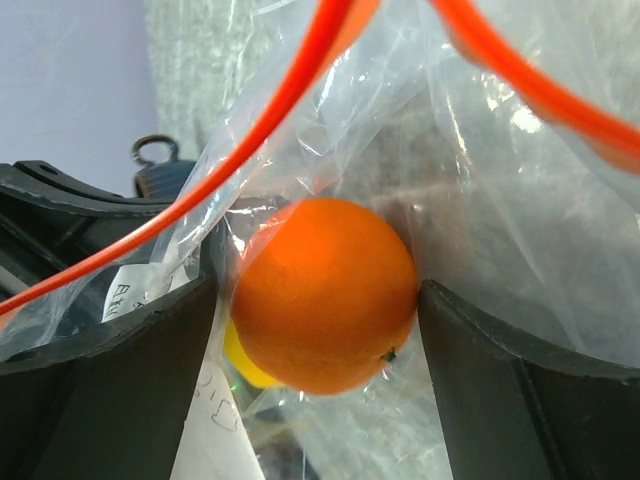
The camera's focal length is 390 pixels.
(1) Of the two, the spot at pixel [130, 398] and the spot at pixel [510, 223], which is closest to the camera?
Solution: The spot at pixel [130, 398]
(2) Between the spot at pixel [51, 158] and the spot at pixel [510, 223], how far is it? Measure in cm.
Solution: 52.6 cm
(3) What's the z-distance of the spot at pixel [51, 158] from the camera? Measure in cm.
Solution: 46.7 cm
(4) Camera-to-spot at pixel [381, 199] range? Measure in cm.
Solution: 17.5 cm
